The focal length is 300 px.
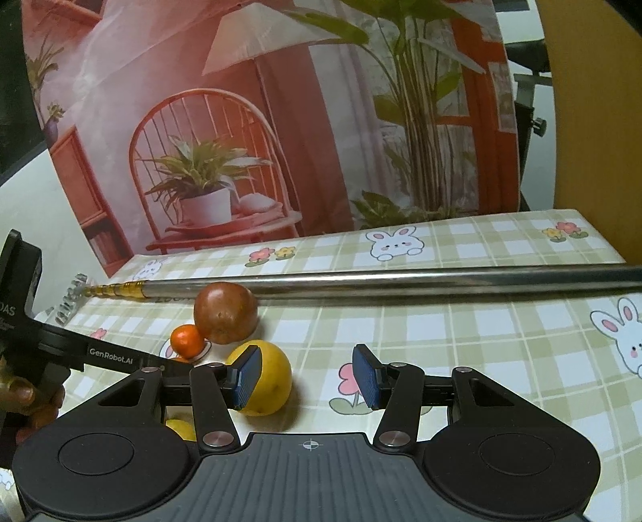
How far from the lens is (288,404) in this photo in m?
0.225

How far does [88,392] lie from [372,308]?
1.170 feet

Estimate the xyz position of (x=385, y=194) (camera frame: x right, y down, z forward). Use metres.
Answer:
(0.160, -0.178, 0.590)

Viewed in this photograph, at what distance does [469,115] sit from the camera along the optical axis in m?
0.448

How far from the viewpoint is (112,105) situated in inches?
20.87

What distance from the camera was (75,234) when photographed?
1.044 metres

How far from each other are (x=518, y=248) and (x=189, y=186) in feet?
2.182

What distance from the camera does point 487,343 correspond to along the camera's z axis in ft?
0.700

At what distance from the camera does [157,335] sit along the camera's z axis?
1.136 feet

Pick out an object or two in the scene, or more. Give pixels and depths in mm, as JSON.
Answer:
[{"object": "yellow citrus", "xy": [273, 382], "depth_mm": 201}]

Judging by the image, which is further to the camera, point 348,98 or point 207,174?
point 207,174

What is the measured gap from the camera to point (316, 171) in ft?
1.936

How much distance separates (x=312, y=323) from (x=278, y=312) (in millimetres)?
46

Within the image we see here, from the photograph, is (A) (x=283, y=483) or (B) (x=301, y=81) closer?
(A) (x=283, y=483)

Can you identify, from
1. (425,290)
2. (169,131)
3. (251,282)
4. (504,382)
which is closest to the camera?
(504,382)

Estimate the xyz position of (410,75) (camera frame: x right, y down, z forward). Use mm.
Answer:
(186, -374, 430)

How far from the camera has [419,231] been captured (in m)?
0.393

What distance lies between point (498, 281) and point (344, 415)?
0.182m
